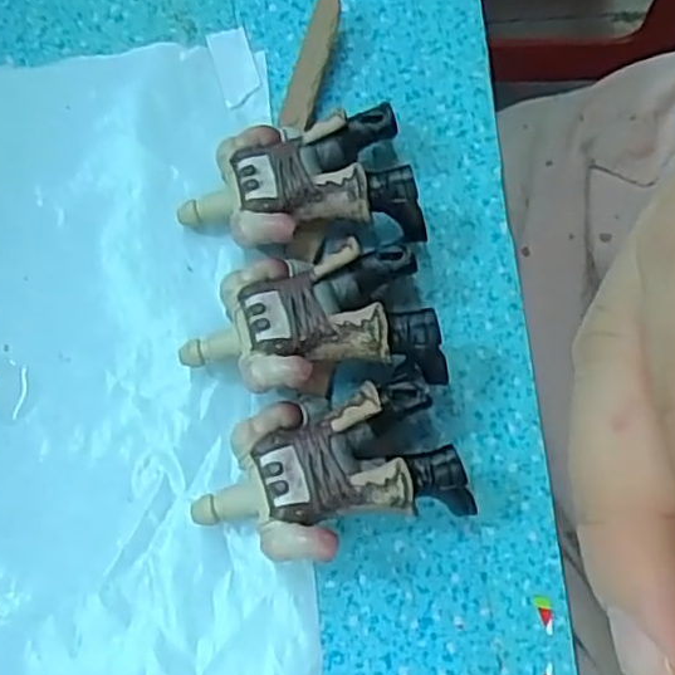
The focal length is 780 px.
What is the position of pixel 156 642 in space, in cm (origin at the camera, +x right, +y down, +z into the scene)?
(-4.1, 6.9, 17.8)

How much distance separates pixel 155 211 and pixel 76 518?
80 mm

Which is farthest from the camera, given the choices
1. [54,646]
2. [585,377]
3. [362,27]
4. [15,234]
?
[362,27]

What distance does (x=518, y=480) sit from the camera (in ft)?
0.631

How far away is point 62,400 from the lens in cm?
19.3

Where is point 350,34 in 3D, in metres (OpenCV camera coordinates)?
(0.004, -0.088, 0.226)

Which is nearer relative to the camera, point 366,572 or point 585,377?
point 585,377

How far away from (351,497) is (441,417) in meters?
0.037

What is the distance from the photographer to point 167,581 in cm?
18.2

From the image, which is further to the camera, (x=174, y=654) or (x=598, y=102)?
(x=598, y=102)

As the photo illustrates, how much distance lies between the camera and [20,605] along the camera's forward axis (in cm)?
17.8

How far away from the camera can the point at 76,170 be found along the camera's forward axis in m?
0.208

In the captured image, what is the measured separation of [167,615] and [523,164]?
0.955ft

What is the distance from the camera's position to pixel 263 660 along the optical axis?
17.9cm

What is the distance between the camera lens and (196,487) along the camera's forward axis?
0.189 meters

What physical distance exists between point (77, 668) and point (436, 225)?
13.9 cm

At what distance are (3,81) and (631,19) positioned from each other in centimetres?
108.8

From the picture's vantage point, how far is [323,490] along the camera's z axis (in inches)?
6.80

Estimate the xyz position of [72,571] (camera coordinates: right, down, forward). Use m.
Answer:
(-0.061, 0.054, 0.181)

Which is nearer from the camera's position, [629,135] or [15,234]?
[15,234]

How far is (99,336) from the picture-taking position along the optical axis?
0.197 m

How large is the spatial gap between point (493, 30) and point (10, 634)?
3.460ft

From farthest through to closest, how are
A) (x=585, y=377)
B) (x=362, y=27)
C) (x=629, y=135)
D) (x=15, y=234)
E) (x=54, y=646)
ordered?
(x=629, y=135)
(x=362, y=27)
(x=15, y=234)
(x=54, y=646)
(x=585, y=377)
